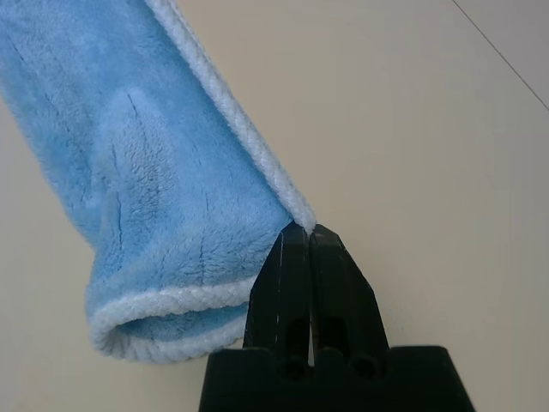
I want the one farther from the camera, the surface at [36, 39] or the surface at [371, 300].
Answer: the surface at [36, 39]
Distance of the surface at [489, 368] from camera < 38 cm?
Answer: yes
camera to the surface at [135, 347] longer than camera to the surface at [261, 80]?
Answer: no
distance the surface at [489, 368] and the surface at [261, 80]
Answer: 20.7 cm
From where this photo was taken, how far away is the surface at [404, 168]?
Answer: 20.9 cm
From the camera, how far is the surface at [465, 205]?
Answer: 21.4 cm
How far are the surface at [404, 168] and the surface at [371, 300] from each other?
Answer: 14.3 cm
